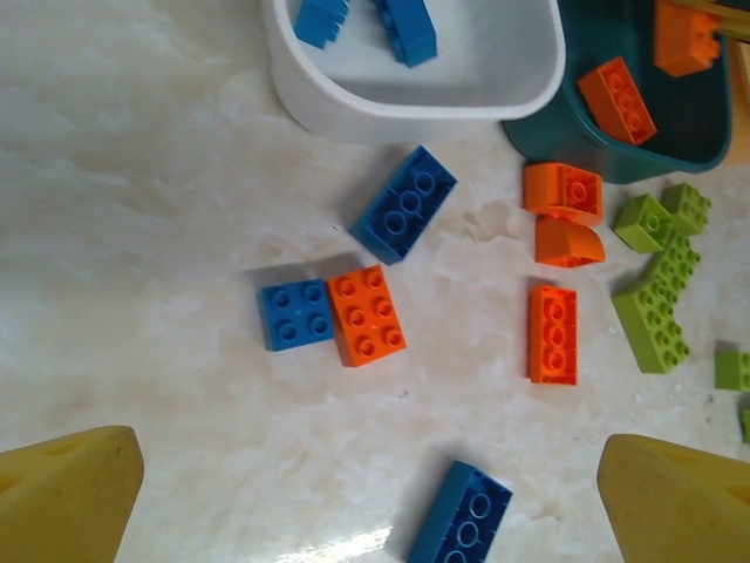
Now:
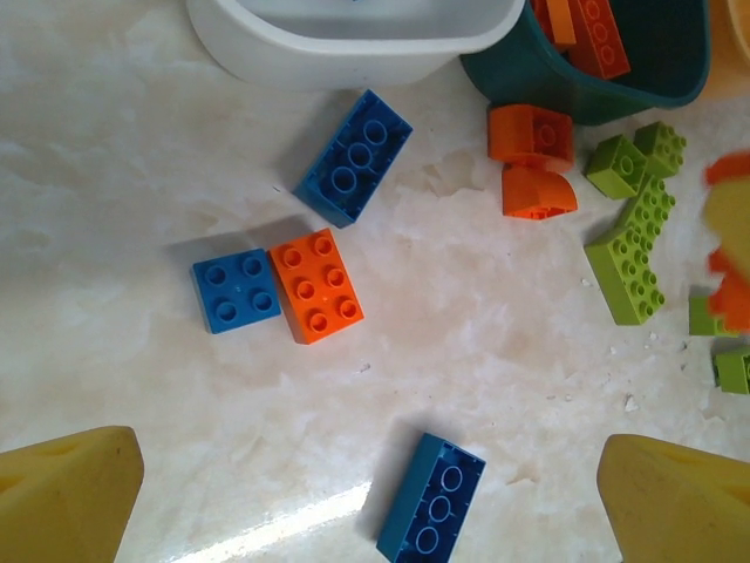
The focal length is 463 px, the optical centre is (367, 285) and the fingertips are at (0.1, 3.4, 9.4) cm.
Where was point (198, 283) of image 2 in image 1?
[264, 305]
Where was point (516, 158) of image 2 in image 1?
[548, 211]
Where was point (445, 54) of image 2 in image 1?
[489, 119]
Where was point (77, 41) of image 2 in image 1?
[180, 96]
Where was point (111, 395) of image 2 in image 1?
[180, 401]
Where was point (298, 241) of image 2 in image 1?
[353, 273]
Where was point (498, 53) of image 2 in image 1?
[536, 120]
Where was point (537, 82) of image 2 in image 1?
[570, 145]
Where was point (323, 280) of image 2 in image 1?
[372, 310]
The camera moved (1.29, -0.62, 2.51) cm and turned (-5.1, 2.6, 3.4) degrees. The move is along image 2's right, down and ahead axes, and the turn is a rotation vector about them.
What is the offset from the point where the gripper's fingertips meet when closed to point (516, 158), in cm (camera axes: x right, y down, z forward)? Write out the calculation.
Same point in image 1: (548, 211)
Lens distortion: small
Corrected for the turn = (548, 211) rotated by (5.1, -2.6, -3.4) degrees = (522, 160)
Parallax in x = 522 - 516 = 6 px, too small to triangulate
Depth by eye: about 28.6 cm
Right of the camera = (x - centre x) * depth / focal length = (516 - 367) * 28.6 / 463 = 9.2 cm
Down from the camera = (y - centre y) * depth / focal length = (158 - 285) * 28.6 / 463 = -7.8 cm
Offset = (right, down, depth) - fingertips = (9.2, -7.8, 28.6) - (0.1, 3.4, 9.4) = (9.1, -11.2, 19.2) cm
Would the fingertips close on that exact spot? no
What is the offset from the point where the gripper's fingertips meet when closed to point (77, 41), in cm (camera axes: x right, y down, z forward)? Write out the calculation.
Same point in image 1: (180, 96)
Lens distortion: small
Corrected for the turn = (180, 96) rotated by (5.1, -2.6, -3.4) degrees = (134, 54)
Parallax in x = 134 - 77 = 57 px
Pixels from centre = 134 - 367 = -233 px
Depth = (focal length * move right - pixels from centre * move ahead) / parallax = (463 * 1.29 - (-233) * 2.51) / 57 = (597.27 - (-584.83)) / 57 = 1182.1 / 57 = 20.7 cm
Right of the camera: about -13.1 cm
Down from the camera: about -11.1 cm
Offset = (right, down, depth) - fingertips = (-13.1, -11.1, 20.7) - (0.1, 3.4, 9.4) = (-13.2, -14.5, 11.3) cm
Would the fingertips close on that exact spot? no
